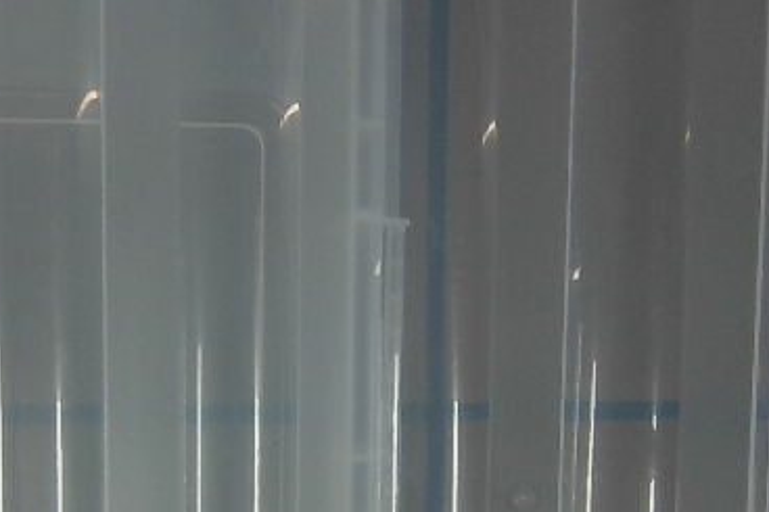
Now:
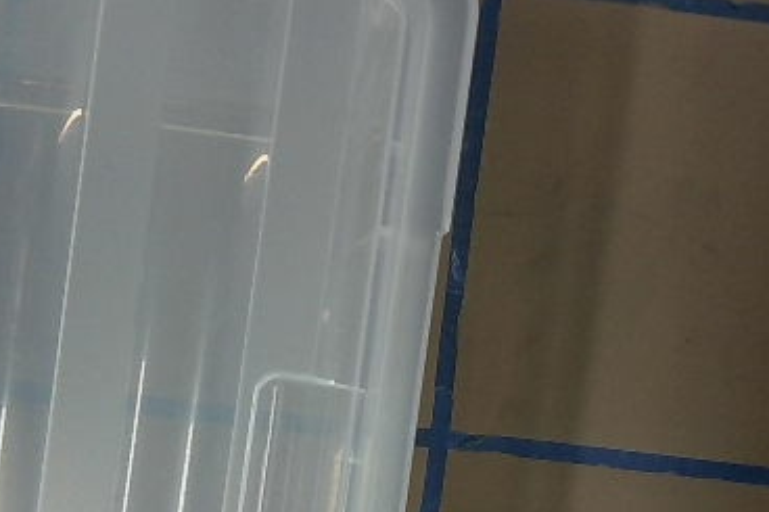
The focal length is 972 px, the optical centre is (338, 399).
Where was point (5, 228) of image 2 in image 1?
[32, 247]
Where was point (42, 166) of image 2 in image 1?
[62, 176]
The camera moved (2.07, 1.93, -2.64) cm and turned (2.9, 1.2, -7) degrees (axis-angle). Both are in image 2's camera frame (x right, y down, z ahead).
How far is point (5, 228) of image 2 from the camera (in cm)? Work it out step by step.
Same point in image 1: (32, 247)
Lens distortion: small
Corrected for the turn = (32, 247) rotated by (-2.9, -1.2, 7) degrees = (30, 259)
Parallax in y = 259 - 228 = 31 px
Pixels from centre = 259 - 399 = -140 px
Depth = (focal length × move down - pixels from centre × move ahead) / parallax = (972 × 1.93 - (-140) × (-2.64)) / 31 = (1875.96 - 369.6) / 31 = 1506.36 / 31 = 48.6 cm
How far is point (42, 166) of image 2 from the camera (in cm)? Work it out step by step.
Same point in image 1: (62, 176)
Lens distortion: small
Corrected for the turn = (62, 176) rotated by (-2.9, -1.2, 7) degrees = (69, 193)
Parallax in x = 69 - 42 = 27 px
Pixels from centre = 69 - 338 = -269 px
Depth = (focal length × move right - pixels from centre × move ahead) / parallax = (972 × 2.07 - (-269) × (-2.64)) / 27 = (2012.04 - 710.16) / 27 = 1301.88 / 27 = 48.2 cm
